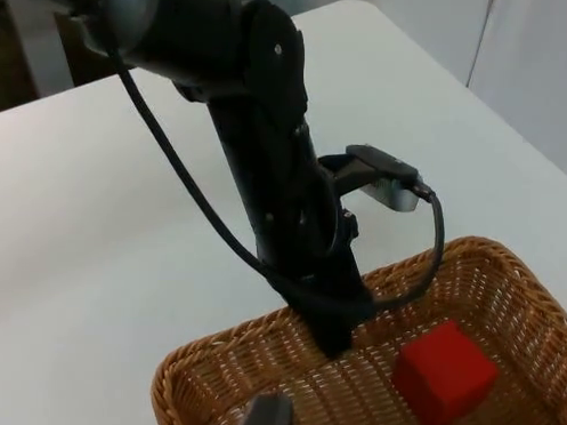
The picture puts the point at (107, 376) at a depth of 0.542 m.
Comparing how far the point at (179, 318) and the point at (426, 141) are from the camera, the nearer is the point at (179, 318).
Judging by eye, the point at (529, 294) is 0.520 m from the camera.
